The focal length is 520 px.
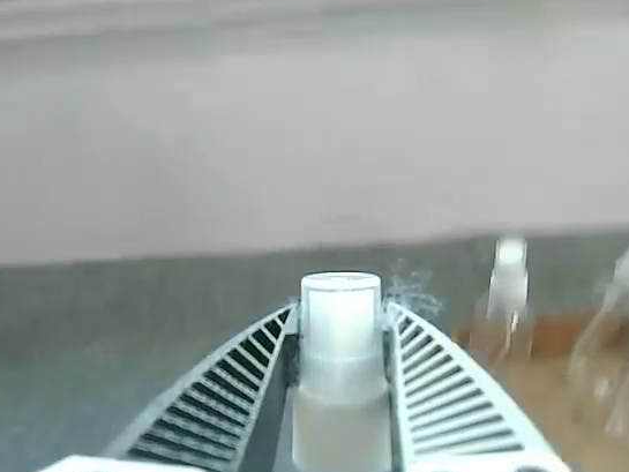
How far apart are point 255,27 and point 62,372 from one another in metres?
0.34

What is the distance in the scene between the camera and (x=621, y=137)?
474mm

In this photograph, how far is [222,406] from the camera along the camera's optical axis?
0.10m

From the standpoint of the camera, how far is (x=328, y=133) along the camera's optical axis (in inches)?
18.98

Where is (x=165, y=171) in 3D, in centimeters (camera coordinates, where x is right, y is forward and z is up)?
(-14.5, 51.3, 6.3)

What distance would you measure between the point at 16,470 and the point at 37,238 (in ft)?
0.85

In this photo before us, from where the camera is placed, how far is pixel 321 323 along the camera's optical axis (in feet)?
0.42

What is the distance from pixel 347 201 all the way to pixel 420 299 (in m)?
0.12

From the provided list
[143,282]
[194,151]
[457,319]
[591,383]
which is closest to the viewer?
[591,383]

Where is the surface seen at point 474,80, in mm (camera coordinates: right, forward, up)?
(137, 447, 133)

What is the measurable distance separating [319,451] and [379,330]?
3.2 cm

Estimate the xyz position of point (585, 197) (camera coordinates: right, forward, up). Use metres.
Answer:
(0.267, 0.512, 0.037)

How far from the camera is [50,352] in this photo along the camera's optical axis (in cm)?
48.1

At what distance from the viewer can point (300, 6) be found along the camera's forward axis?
1.365ft

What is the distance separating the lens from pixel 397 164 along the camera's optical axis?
0.50 meters

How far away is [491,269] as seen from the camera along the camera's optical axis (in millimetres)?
506

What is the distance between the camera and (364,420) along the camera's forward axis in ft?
0.41

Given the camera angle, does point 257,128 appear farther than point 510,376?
Yes

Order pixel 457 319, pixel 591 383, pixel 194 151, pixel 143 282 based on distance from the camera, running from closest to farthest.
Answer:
1. pixel 591 383
2. pixel 457 319
3. pixel 194 151
4. pixel 143 282

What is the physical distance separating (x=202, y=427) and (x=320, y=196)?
437mm

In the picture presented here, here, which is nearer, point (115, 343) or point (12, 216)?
point (115, 343)

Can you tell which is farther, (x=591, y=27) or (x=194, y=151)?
(x=194, y=151)

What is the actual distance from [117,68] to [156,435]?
0.43 metres
